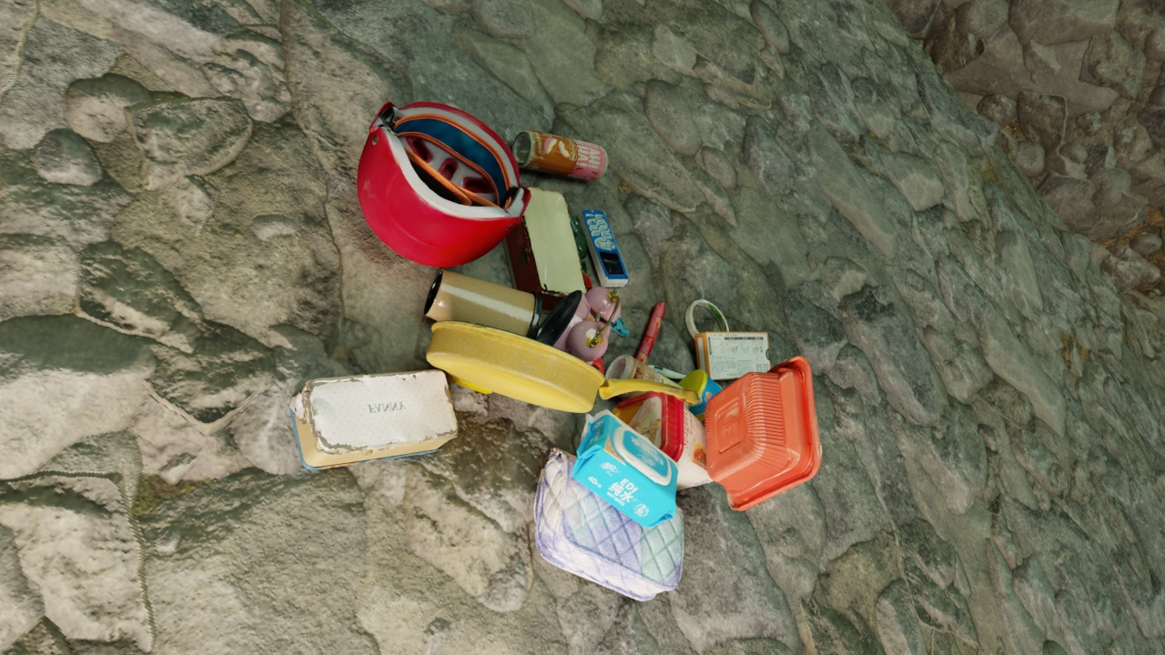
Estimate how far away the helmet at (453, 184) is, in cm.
102.9
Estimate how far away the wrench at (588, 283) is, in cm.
119.7
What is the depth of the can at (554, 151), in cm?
126.6
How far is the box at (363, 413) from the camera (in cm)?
90.1
